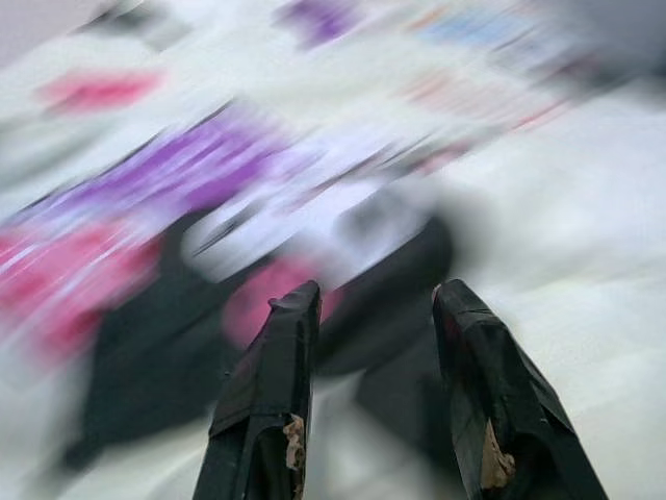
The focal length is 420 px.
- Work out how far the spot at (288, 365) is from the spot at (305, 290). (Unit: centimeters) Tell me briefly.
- The 3D distance between the spot at (288, 365) and the spot at (305, 290) comes to 3.7 cm.
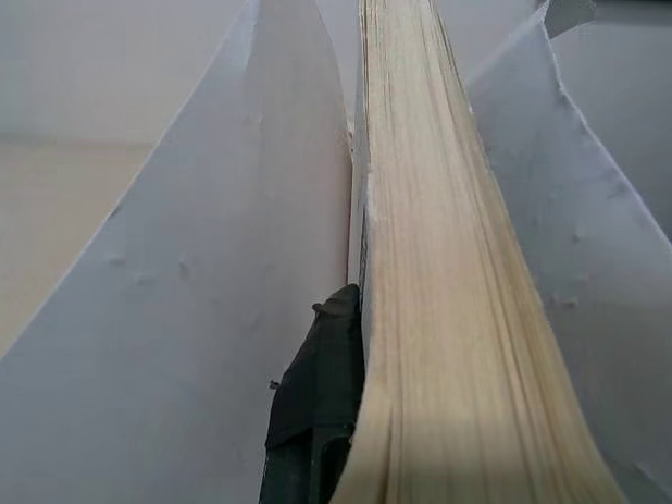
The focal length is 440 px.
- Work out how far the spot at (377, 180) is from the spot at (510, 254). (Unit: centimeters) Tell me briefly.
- The 3D distance between the spot at (377, 180) and the spot at (510, 254) comes to 2.5 cm.
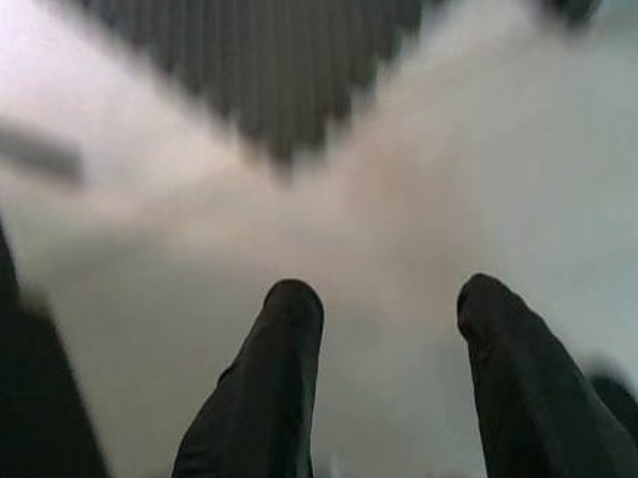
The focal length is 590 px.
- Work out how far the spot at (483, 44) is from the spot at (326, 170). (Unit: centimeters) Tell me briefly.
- The 3D distance between the spot at (483, 44) and the spot at (326, 170) comes to 28.0 cm.
